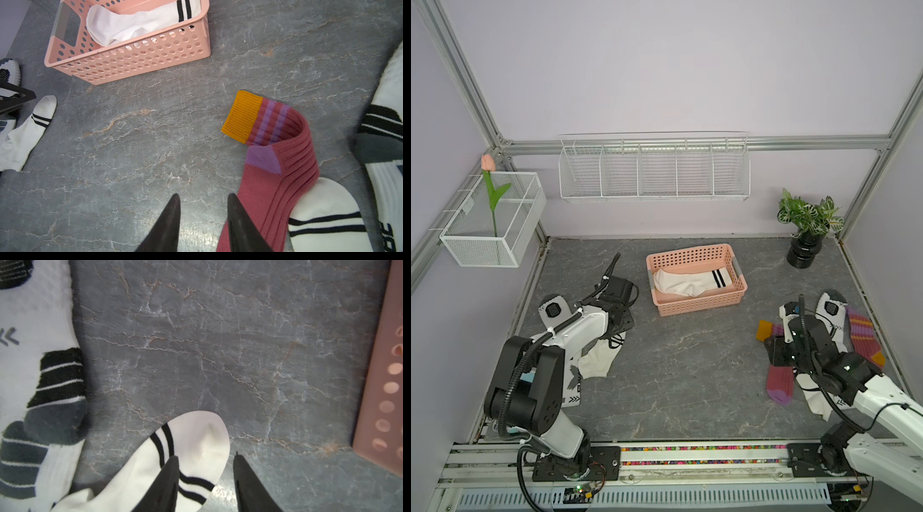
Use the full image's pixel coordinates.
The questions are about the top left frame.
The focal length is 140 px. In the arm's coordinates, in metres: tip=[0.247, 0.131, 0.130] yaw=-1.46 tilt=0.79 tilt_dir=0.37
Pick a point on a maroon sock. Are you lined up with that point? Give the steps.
Maroon sock: pixel (281, 174)
Going straight down, the gripper lands at: (223, 185)
Offset right in the picture ≈ 0.075 m
Offset up in the picture ≈ 0.015 m
Picture right, in the arm's axes = (cos(yaw), sin(yaw)) = (cos(-1.46), sin(-1.46)) = (0.111, -0.994)
Picture up, in the arm's axes = (-sin(yaw), cos(yaw)) = (0.994, 0.111)
Move = offset right × picture right + offset up × picture up = 0.075 × (0.111, -0.994) + 0.015 × (0.994, 0.111) = (0.023, -0.073) m
Target = tip + move = (0.247, 0.131) + (0.023, -0.073) = (0.270, 0.058) m
Distance to move = √(0.023² + (-0.073)²) = 0.077 m
Lined up (within 0.02 m)? 0.077 ≥ 0.02, so no
